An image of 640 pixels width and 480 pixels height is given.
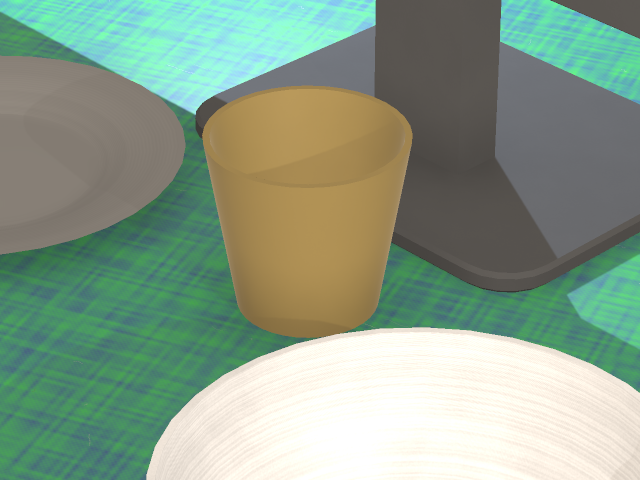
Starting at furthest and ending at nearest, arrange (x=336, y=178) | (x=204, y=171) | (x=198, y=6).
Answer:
(x=198, y=6), (x=204, y=171), (x=336, y=178)

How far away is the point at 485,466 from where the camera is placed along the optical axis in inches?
36.87

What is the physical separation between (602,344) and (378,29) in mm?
199

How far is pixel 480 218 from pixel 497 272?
0.045m

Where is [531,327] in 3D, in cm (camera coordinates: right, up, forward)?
(9.0, -3.7, 106.5)

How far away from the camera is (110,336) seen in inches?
41.67

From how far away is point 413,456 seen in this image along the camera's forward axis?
3.086 feet

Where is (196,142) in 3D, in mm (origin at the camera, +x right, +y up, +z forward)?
(-59, 47, 1201)

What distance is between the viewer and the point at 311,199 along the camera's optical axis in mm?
1008

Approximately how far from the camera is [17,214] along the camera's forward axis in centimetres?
113.6

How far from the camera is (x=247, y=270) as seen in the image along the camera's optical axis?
3.434ft

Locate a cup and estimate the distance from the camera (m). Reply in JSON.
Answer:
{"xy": [307, 231], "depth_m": 1.019}

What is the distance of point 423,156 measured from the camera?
1.168m

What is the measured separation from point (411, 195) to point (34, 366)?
7.96 inches

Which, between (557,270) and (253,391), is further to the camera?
(557,270)

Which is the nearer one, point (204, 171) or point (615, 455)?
point (615, 455)

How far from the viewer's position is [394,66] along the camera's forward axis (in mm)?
1160
